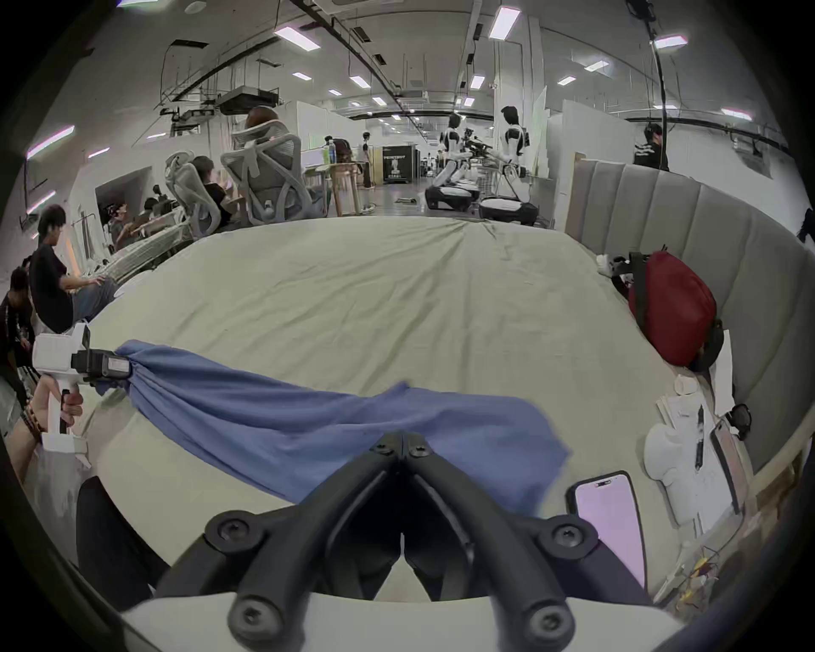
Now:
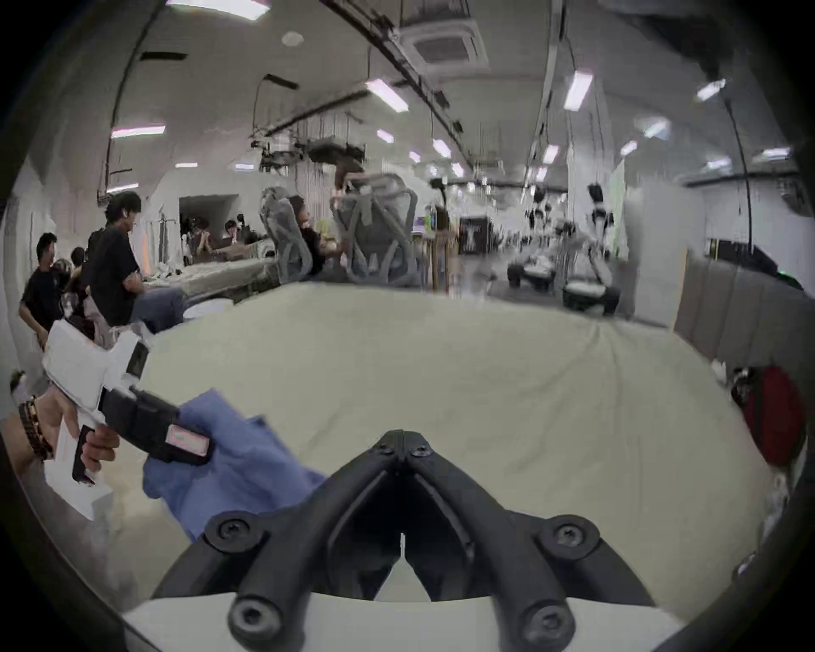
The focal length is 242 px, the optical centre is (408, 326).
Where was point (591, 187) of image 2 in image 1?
[505, 109]
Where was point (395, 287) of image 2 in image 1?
[294, 221]
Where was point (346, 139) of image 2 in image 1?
[258, 86]
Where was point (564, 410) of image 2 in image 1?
[374, 284]
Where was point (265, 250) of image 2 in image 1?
[180, 215]
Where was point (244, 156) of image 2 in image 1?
[155, 127]
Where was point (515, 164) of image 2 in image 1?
[442, 92]
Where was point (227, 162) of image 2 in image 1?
[138, 137]
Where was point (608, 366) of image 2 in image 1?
[454, 253]
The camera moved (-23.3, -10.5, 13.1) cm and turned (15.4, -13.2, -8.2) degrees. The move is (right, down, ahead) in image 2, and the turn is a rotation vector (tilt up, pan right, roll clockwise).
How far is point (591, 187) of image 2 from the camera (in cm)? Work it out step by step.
Match in image 1: (505, 109)
Lens distortion: too large to triangulate
Depth by eye ≈ 197.7 cm
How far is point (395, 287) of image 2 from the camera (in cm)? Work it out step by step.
Match in image 1: (294, 221)
Lens distortion: too large to triangulate
Depth by eye ≈ 146.0 cm
